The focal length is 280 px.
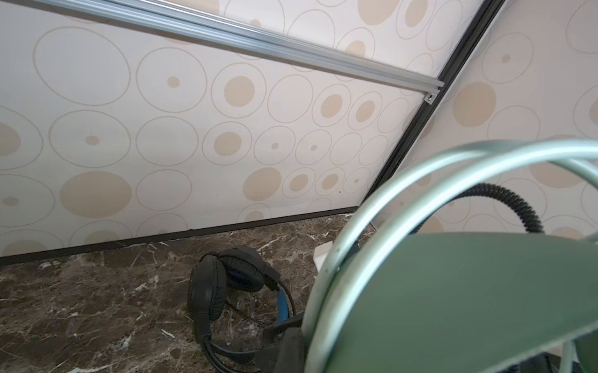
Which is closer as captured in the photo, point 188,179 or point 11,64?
point 11,64

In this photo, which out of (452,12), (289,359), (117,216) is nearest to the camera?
(289,359)

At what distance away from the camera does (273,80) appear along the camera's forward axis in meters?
0.534

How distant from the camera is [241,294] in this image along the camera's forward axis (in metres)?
0.578

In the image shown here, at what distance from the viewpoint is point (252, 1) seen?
426 mm

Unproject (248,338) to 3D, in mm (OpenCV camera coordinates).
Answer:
(-93, 267, 518)

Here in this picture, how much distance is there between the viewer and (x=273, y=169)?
2.269ft

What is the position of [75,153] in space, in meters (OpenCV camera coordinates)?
(-0.359, -0.049, 0.461)

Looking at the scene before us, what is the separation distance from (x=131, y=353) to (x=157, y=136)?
0.337 metres

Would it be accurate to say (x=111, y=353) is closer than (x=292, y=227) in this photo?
Yes

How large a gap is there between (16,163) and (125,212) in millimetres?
178

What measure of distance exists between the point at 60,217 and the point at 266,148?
39.9 centimetres

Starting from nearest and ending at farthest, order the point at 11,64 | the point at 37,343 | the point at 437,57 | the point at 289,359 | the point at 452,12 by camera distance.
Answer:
the point at 289,359, the point at 11,64, the point at 37,343, the point at 452,12, the point at 437,57

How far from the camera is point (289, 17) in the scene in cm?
46.6

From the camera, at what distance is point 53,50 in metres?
0.368

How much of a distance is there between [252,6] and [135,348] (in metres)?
0.540

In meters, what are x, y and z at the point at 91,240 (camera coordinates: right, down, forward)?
(-0.416, 0.103, 0.572)

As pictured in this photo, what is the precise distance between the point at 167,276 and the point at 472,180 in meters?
0.596

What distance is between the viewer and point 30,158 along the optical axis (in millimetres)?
436

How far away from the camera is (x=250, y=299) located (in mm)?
576

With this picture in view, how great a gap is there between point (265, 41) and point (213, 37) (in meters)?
0.082

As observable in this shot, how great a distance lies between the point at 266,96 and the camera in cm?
55.1

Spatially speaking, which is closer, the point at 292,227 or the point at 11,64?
the point at 11,64
